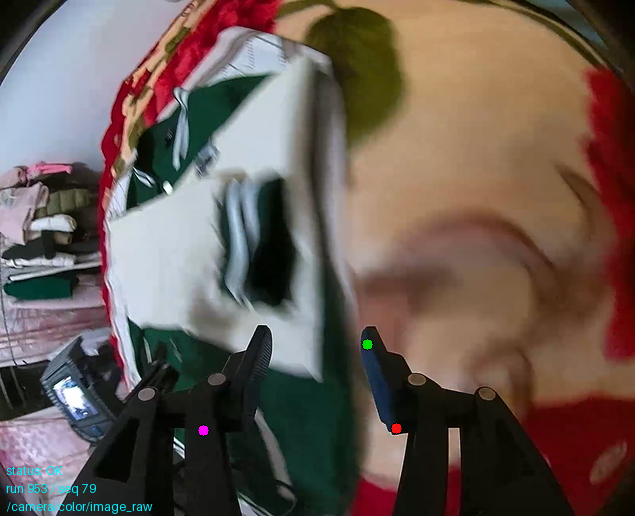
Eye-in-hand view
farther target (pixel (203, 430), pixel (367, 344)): pixel (367, 344)
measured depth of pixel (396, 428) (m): 0.06
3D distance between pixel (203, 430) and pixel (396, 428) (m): 0.06
